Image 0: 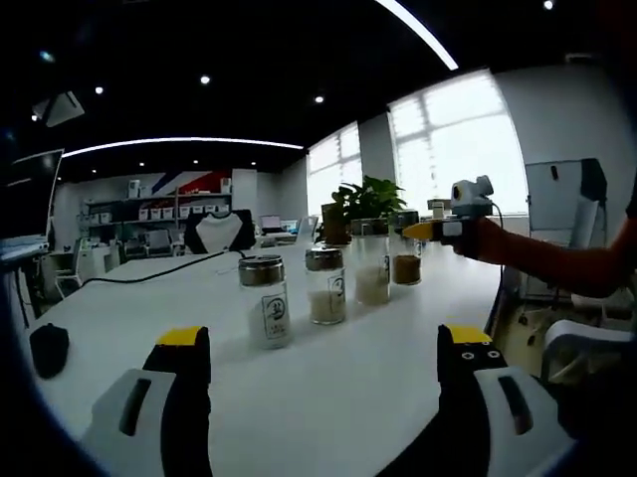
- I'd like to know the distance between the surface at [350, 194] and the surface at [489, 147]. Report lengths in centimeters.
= 188.5
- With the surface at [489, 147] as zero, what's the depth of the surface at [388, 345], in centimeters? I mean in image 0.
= -142.1
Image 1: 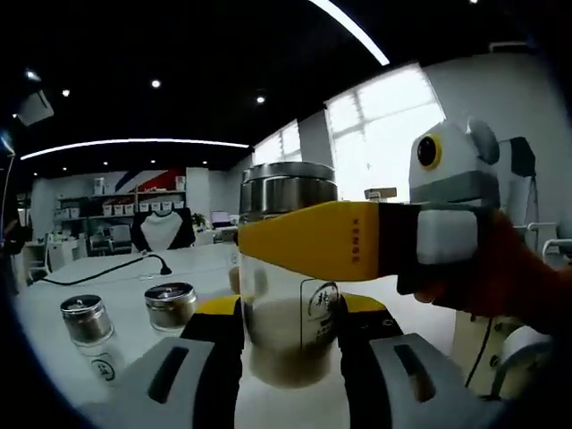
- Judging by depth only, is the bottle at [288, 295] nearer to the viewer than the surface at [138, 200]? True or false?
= True
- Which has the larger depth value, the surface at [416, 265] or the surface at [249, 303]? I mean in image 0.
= surface at [416, 265]
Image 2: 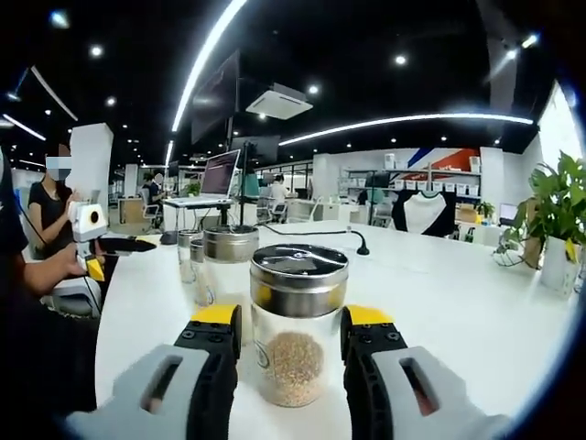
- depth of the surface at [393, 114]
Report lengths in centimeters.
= 335.6
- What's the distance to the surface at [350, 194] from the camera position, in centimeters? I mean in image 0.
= 106.1
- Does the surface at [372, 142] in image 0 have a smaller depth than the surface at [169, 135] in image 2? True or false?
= True
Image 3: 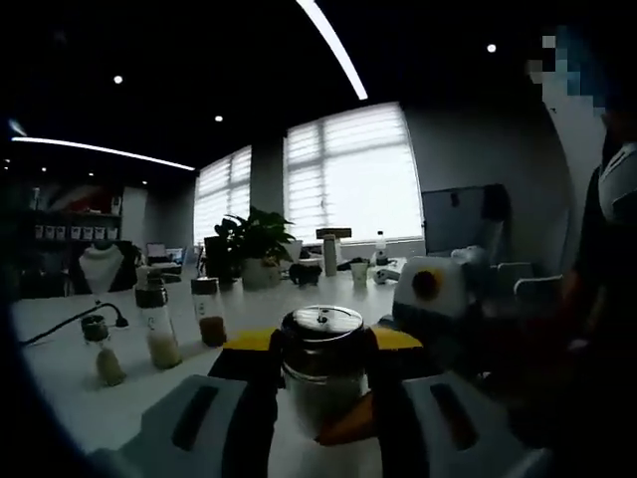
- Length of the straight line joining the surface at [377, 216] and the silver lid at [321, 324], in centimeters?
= 228.2
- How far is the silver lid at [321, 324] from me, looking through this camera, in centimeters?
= 10.5
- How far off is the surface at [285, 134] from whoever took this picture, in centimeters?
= 282.3
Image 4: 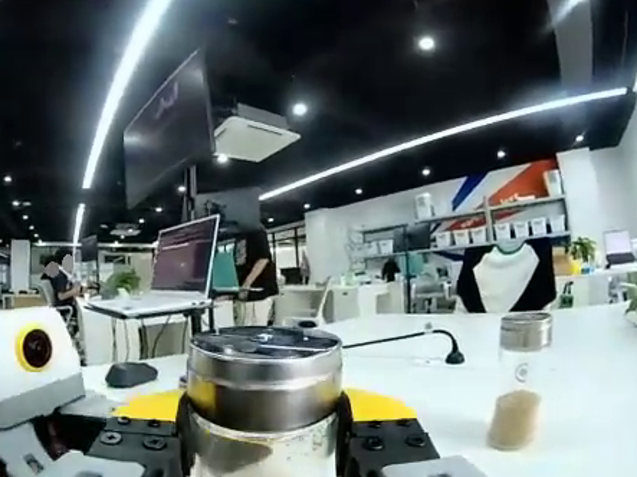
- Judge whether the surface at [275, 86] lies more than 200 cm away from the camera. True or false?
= True
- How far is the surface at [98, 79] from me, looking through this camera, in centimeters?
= 211.5
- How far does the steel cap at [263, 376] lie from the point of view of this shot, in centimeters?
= 7.8
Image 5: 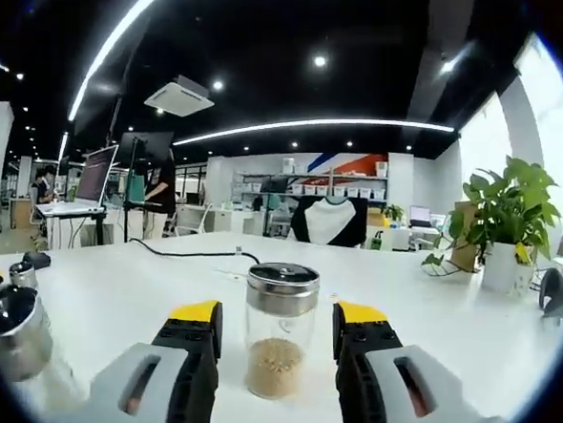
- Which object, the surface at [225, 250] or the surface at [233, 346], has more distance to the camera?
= surface at [225, 250]
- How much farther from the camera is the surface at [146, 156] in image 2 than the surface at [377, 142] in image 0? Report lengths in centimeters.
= 218.8
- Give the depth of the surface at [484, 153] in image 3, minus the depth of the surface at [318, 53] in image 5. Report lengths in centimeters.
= -41.0
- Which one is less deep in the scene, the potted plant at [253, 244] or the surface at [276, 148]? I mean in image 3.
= potted plant at [253, 244]
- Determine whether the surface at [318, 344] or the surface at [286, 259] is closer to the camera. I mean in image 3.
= surface at [318, 344]
